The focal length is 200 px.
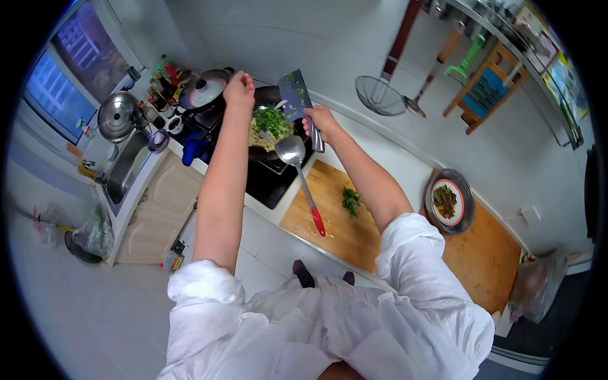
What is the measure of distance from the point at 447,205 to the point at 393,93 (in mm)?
566

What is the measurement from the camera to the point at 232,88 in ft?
1.097

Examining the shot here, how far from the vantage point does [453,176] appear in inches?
26.12

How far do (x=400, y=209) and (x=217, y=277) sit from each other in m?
0.297

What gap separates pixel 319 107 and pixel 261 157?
354 millimetres

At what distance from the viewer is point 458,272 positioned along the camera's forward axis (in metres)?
0.621

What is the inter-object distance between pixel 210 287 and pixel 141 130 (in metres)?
1.290

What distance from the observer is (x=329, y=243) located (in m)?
0.684

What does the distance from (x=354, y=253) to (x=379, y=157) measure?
52.7 centimetres

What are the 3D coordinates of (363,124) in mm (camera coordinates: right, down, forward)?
(281, -321, 835)

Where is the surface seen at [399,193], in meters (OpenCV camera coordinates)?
(0.172, 0.000, 0.318)

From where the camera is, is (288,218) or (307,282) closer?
(307,282)

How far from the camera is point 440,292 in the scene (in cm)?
16.4

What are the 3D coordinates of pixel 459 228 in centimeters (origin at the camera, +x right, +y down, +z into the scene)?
(69.2, 15.2, 64.3)

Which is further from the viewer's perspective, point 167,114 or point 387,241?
point 167,114

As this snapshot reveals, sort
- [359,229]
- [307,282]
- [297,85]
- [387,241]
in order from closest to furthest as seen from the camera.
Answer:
1. [387,241]
2. [307,282]
3. [297,85]
4. [359,229]

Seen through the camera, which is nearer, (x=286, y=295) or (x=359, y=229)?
(x=286, y=295)

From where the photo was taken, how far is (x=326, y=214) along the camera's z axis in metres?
0.706

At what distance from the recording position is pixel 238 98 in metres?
0.333

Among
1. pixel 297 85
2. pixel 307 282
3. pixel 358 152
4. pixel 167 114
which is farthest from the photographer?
pixel 167 114

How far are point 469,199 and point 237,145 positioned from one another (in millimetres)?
941

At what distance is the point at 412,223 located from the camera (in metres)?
0.257

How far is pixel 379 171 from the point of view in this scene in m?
0.349
